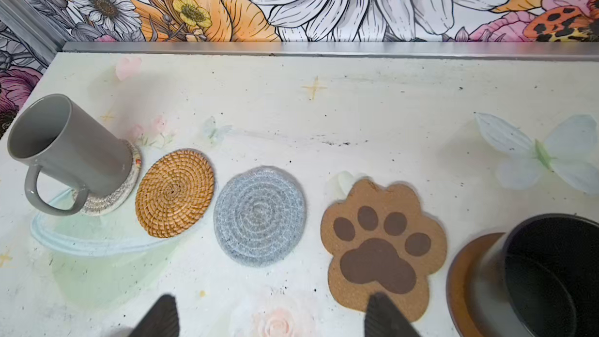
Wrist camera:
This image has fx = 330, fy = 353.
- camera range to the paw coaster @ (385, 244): 0.319 m
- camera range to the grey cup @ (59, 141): 0.345 m
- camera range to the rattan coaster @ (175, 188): 0.415 m
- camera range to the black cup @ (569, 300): 0.258 m
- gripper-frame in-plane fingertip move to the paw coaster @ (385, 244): right: 0.115 m, down: 0.154 m
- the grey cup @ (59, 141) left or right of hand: left
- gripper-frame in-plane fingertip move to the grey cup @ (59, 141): left: 0.221 m, down: 0.082 m
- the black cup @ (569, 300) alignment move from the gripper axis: right: 0.239 m, down: 0.144 m
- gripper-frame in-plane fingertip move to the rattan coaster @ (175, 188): left: 0.117 m, down: 0.166 m
